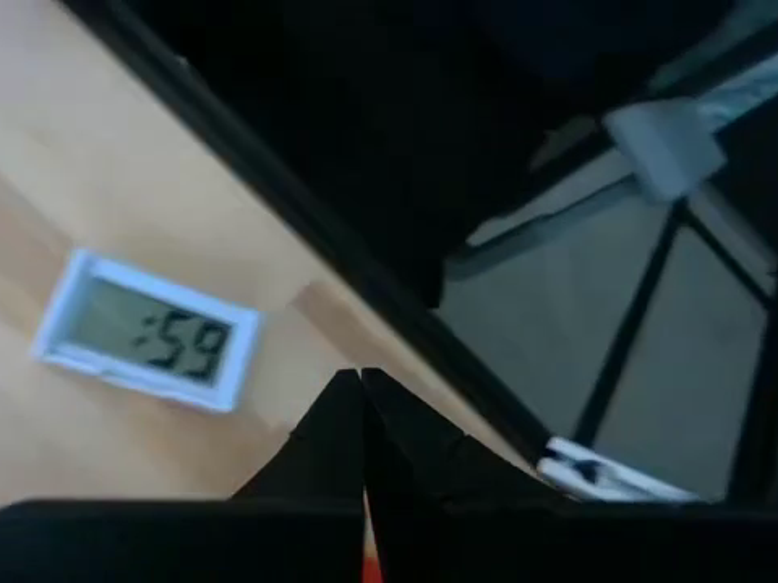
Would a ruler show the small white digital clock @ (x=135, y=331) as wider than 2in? no
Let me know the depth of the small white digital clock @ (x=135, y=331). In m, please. Its depth is about 0.159m.
